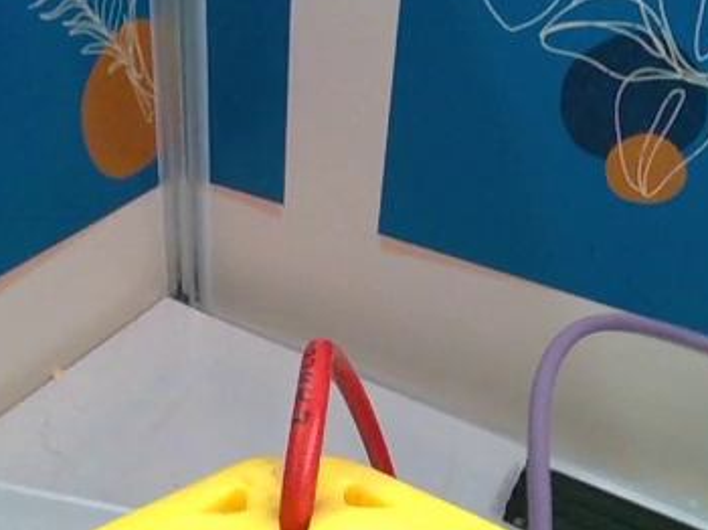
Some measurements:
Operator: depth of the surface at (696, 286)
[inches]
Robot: Roughly 27.0 in
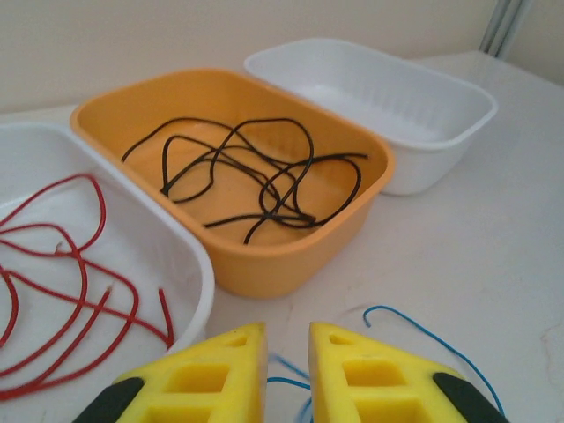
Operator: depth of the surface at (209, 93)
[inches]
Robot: Roughly 14.2 in
